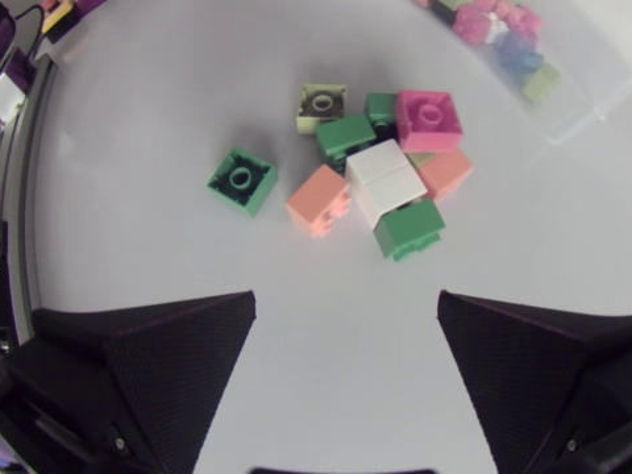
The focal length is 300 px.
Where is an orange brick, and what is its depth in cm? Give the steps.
Location: (319, 202)
Opposite edges: (303, 185), (337, 217)
Apparent size = sqrt((337 - 303)^2 + (217 - 185)^2) = 47 px
Real size ≈ 2.6 cm
Distance = focal length * real size / apparent size = 300 * 2.6 / 47 = 16.6 cm
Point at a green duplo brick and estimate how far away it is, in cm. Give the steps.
Location: (345, 136)
Opposite edges: (322, 159), (362, 116)
Apparent size = sqrt((362 - 322)^2 + (159 - 116)^2) = 59 px
Real size ≈ 3.6 cm
Distance = focal length * real size / apparent size = 300 * 3.6 / 59 = 18.3 cm
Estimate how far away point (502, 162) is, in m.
0.211
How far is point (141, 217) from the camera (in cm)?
17.9
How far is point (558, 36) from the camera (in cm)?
24.3
